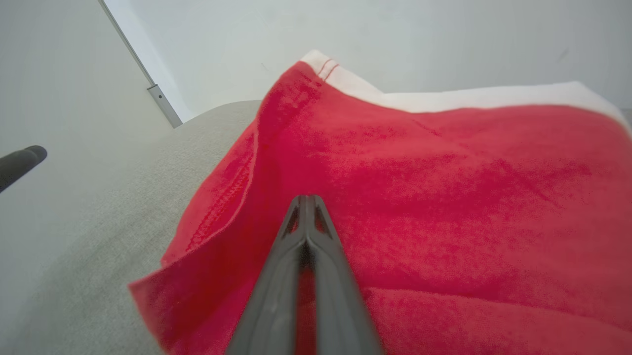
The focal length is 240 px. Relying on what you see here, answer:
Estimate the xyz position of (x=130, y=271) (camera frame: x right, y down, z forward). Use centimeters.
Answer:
(-11.7, 6.1, 15.1)

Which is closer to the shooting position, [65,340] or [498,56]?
[65,340]

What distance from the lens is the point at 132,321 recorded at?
12.6 centimetres

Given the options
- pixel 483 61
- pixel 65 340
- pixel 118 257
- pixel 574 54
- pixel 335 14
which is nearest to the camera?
pixel 65 340

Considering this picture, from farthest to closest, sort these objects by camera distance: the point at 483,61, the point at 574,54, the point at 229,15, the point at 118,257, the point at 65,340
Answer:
1. the point at 229,15
2. the point at 483,61
3. the point at 574,54
4. the point at 118,257
5. the point at 65,340

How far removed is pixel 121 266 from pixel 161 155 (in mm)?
158

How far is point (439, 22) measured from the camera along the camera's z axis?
1.067 ft

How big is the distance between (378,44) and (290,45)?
193 millimetres

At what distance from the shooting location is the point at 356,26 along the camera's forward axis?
15.50 inches

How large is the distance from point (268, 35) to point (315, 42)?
0.120 m

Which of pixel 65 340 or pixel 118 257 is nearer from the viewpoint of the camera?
pixel 65 340

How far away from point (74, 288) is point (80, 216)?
101mm

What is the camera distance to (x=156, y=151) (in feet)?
0.977

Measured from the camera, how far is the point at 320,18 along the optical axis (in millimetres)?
423

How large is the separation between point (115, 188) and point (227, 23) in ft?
1.577

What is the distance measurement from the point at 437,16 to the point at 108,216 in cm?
44.5

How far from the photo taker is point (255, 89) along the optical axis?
0.632 meters

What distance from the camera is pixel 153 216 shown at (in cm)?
18.8

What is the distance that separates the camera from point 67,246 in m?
0.193

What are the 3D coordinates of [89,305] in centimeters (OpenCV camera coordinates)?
(-13.7, 7.8, 14.1)

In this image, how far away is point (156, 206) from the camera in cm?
19.8

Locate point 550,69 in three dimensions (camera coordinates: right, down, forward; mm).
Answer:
(291, -133, 284)

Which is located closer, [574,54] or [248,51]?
[574,54]
